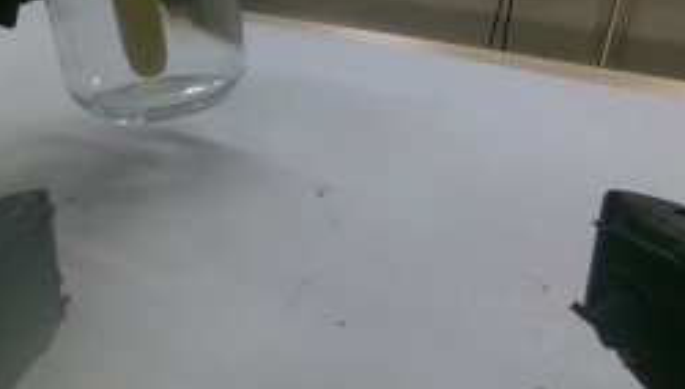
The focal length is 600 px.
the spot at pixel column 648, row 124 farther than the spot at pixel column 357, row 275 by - 0.13 metres.
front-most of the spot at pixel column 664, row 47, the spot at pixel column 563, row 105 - The spot at pixel column 563, row 105.
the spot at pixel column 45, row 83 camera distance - 0.39 metres.
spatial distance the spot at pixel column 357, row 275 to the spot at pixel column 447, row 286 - 0.03 metres.
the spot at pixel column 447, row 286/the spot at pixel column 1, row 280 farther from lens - The spot at pixel column 447, row 286.
